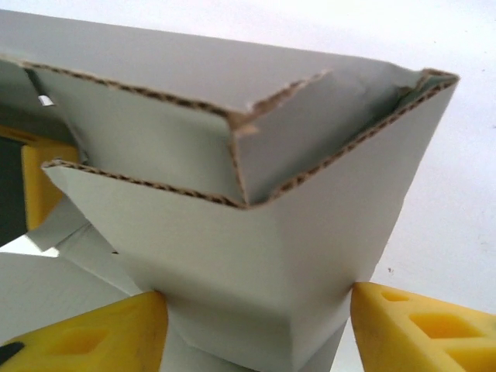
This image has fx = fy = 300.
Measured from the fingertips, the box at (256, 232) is 47 mm away.
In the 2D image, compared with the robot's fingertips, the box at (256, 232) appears higher.
